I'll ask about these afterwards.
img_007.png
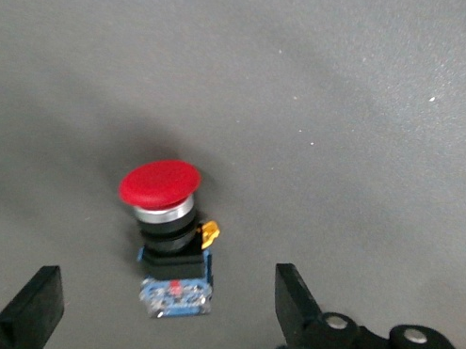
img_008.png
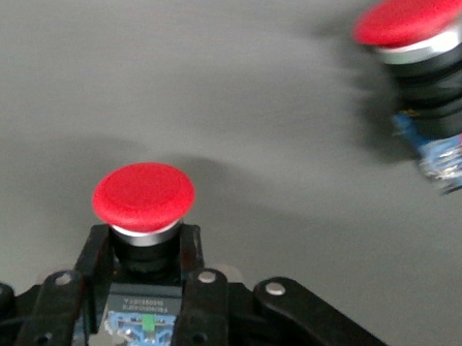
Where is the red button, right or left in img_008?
left
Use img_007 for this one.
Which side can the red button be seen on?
left
